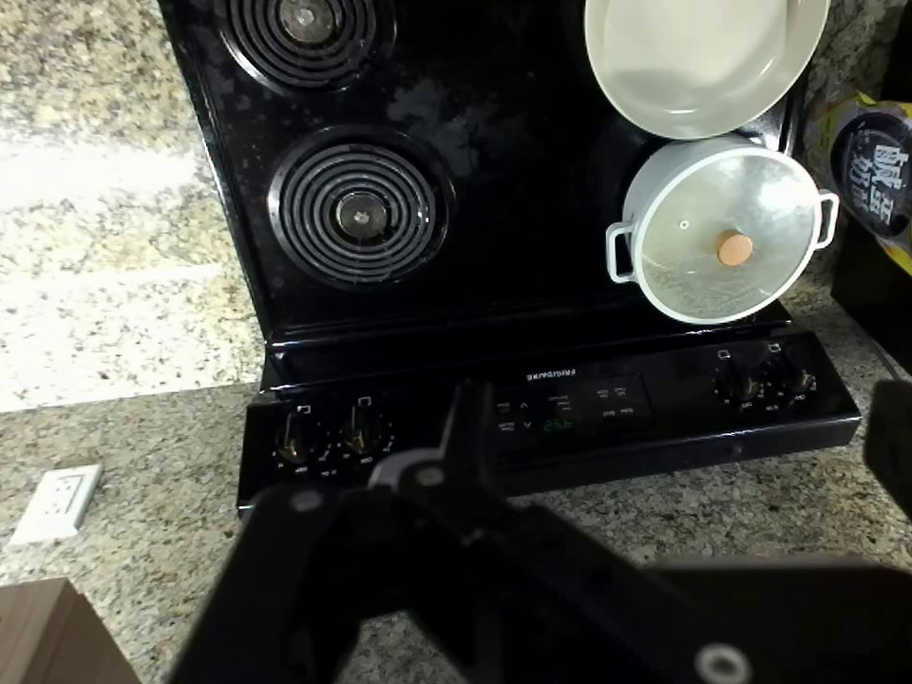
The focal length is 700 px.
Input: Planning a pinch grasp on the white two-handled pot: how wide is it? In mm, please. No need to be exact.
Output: 241
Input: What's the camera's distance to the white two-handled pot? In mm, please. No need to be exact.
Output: 863
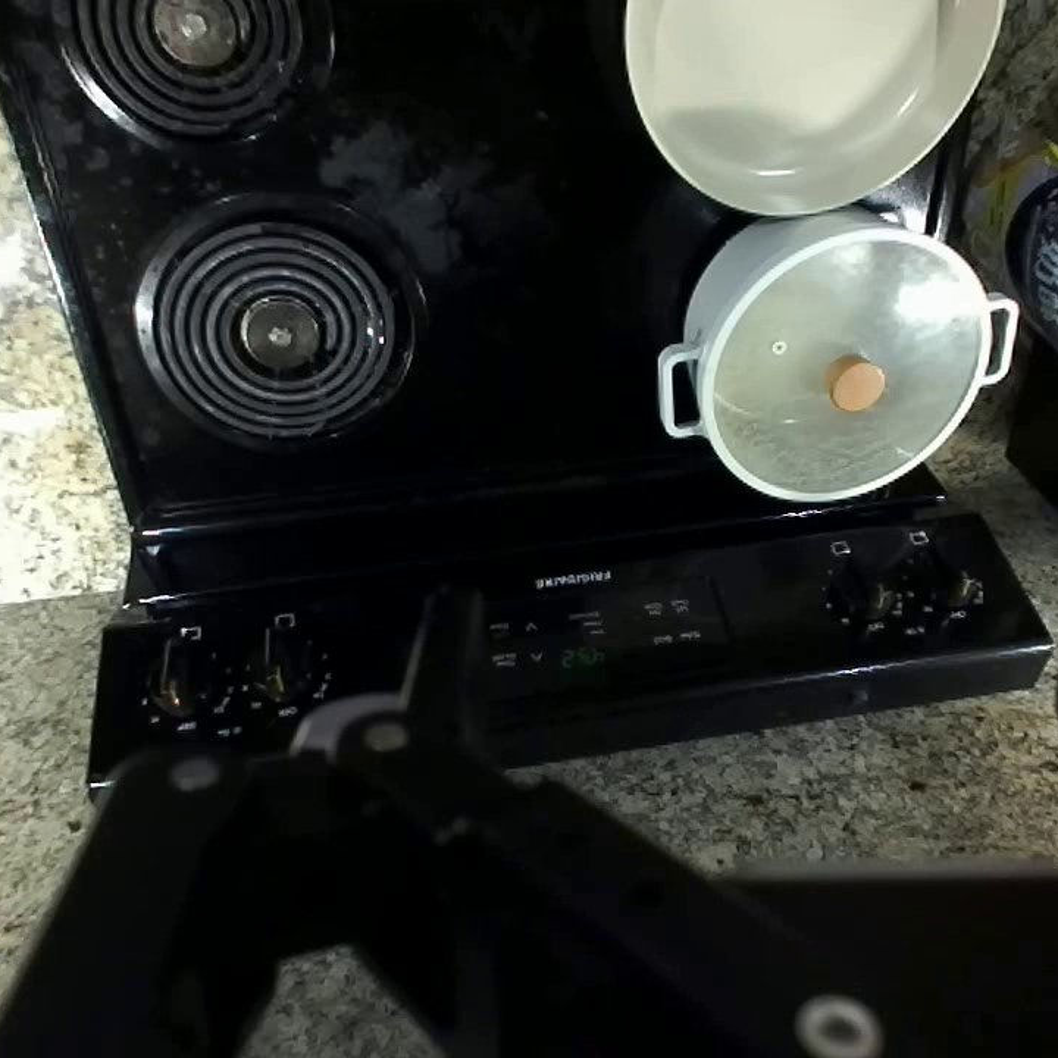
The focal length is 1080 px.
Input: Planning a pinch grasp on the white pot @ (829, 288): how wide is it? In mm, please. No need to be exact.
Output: 241
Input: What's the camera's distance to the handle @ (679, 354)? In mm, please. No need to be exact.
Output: 823
